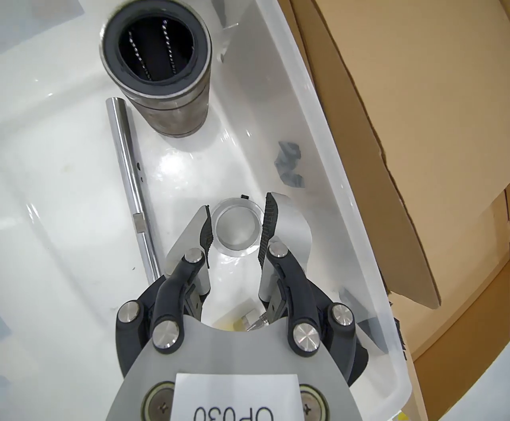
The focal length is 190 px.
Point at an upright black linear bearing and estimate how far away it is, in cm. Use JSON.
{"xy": [160, 72], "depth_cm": 11.3}
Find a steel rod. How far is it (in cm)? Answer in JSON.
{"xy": [129, 176], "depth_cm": 15.0}
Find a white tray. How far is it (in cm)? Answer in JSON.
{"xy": [319, 160], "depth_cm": 8.4}
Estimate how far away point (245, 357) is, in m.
0.055
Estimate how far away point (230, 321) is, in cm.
18.2
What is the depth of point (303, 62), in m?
0.075
